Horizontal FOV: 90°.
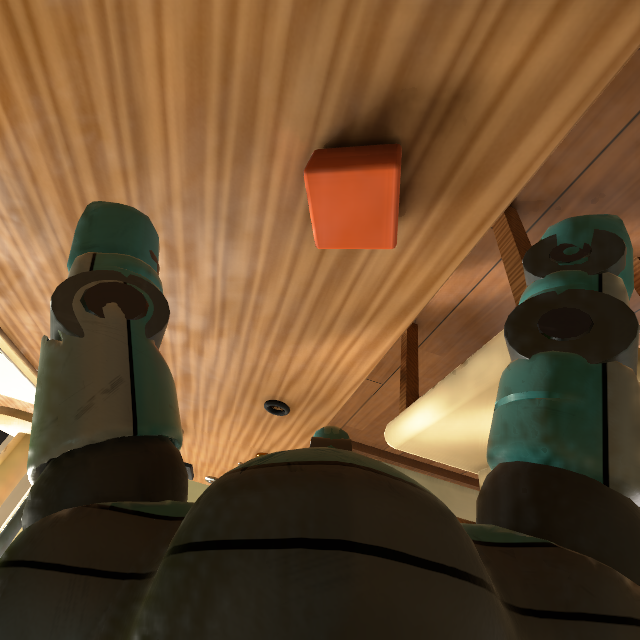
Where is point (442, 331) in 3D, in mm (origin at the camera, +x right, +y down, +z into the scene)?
(516, 48, 1330)

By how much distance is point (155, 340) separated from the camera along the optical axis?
7.4cm

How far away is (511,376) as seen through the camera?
68 mm

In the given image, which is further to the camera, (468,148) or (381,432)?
(381,432)

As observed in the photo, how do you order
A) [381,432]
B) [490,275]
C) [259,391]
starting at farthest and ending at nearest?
1. [381,432]
2. [490,275]
3. [259,391]

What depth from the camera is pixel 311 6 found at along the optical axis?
0.14 meters

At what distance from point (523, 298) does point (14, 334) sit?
1.963ft

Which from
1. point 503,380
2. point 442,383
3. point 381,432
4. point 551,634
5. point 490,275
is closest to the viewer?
point 551,634

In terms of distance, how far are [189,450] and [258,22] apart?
753mm

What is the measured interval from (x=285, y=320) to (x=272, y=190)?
0.13 meters

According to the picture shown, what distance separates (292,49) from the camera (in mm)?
151

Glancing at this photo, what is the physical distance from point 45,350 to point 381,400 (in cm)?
189.3

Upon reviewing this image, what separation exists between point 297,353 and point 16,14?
0.29 m

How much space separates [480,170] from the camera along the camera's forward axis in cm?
17.4

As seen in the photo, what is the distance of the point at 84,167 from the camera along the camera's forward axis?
0.22 m

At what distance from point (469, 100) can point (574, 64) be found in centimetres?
4.1

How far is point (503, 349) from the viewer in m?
0.61

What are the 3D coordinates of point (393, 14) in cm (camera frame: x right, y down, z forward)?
(3.2, -13.1, 13.6)

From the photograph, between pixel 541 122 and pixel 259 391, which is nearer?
pixel 541 122

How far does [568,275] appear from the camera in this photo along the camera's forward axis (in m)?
0.08

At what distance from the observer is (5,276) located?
1.113 feet

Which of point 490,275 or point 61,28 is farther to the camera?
point 490,275

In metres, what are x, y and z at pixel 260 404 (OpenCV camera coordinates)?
(-0.086, 0.122, 0.455)
